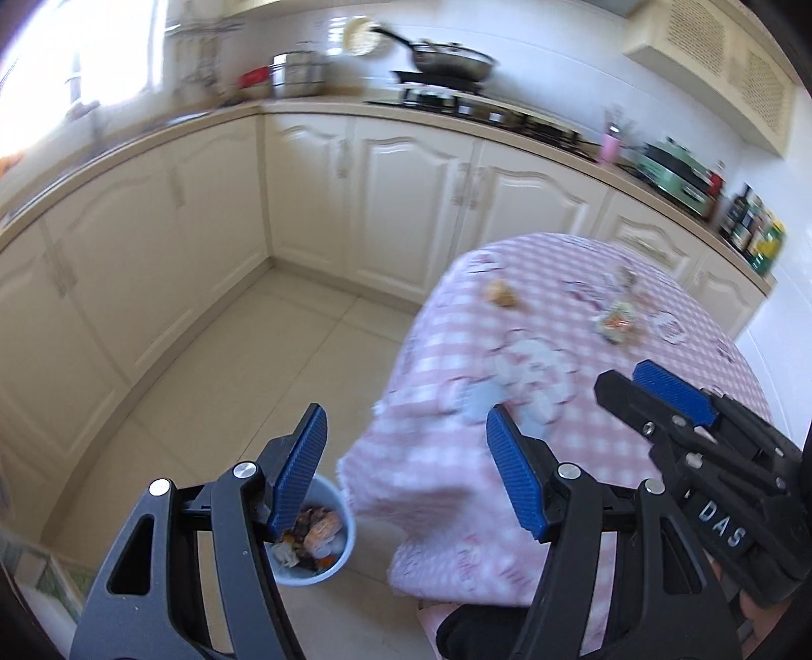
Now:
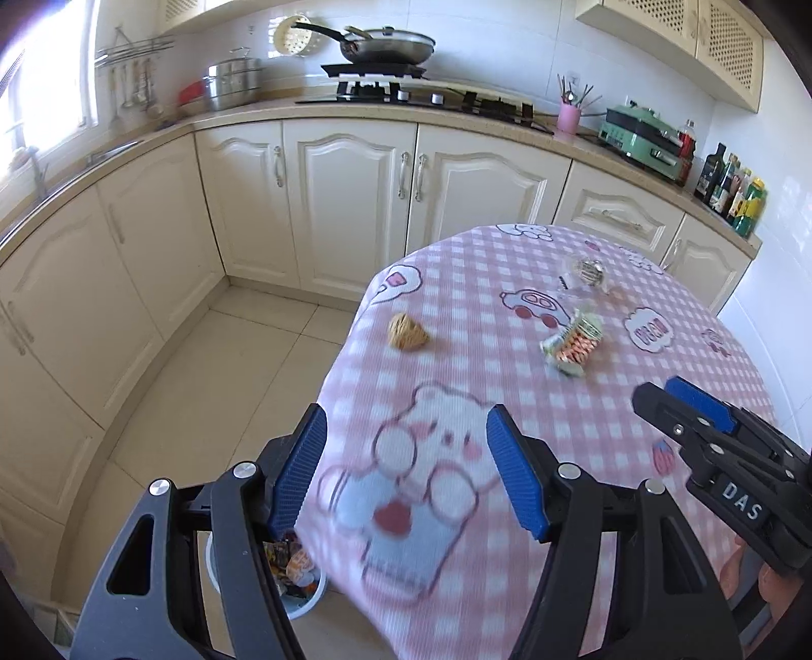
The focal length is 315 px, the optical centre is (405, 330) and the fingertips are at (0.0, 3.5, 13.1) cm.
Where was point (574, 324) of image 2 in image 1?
[614, 308]
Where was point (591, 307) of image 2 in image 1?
[626, 303]
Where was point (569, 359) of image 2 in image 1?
[613, 330]
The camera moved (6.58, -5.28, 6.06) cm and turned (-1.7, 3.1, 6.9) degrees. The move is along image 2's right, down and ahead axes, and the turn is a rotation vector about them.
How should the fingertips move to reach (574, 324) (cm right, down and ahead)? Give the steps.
Same point in image 1: (614, 308)
Lens distortion: too large to triangulate
Estimated depth ≈ 23.4 cm
Right of the camera ≈ 14.0 cm
Down from the camera ≈ -0.5 cm
Offset = (right, down, depth) - fingertips = (14.0, -0.5, 23.4) - (0.0, 3.5, 13.1) = (14.0, -4.0, 10.3) cm
Between the fingers? no
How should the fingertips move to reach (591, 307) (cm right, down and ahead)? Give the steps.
Same point in image 1: (626, 303)
Lens distortion: too large to triangulate
Estimated depth ≈ 27.4 cm
Right of the camera ≈ 18.6 cm
Down from the camera ≈ -2.3 cm
Offset = (right, down, depth) - fingertips = (18.6, -2.3, 27.4) - (0.0, 3.5, 13.1) = (18.6, -5.8, 14.3) cm
Between the fingers? no
